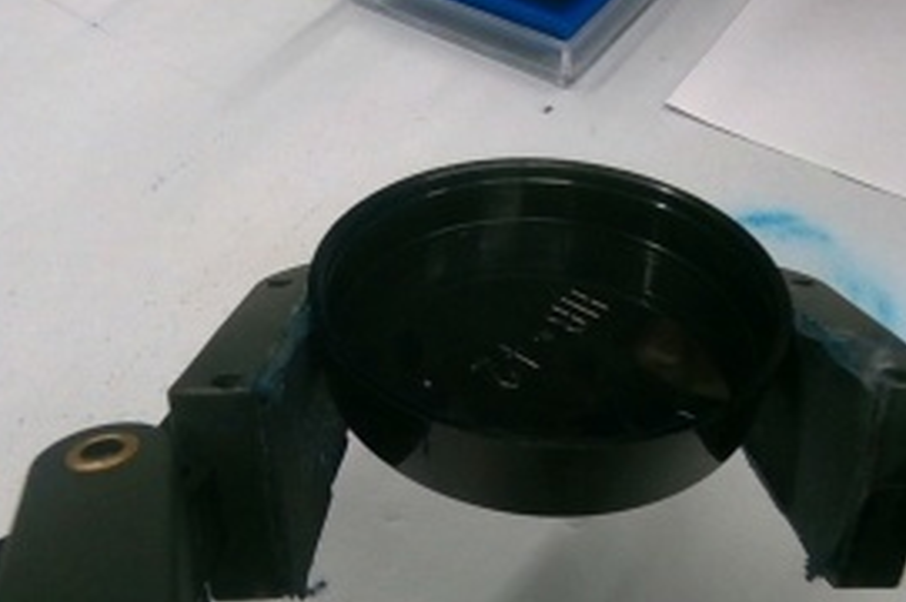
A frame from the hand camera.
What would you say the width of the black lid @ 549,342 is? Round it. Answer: Just about 6 cm.
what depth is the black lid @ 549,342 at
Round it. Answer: It's about 10 cm away.
